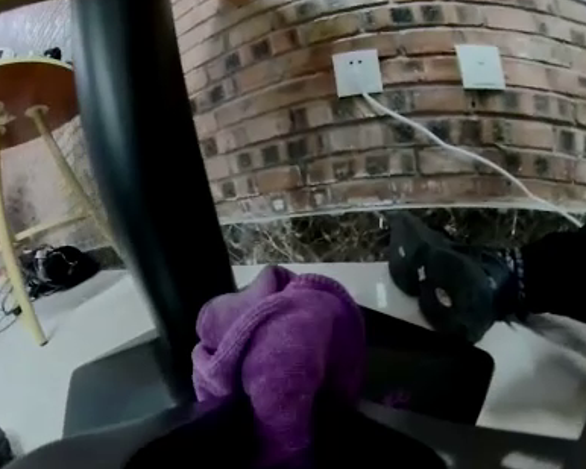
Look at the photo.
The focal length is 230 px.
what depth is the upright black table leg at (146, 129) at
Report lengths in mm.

122 mm

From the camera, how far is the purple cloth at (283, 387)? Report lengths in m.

0.073 m

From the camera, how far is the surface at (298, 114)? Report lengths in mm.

501 mm

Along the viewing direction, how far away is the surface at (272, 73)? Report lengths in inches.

19.3 in

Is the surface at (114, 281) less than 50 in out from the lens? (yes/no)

Yes

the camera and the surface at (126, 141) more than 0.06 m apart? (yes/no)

Yes

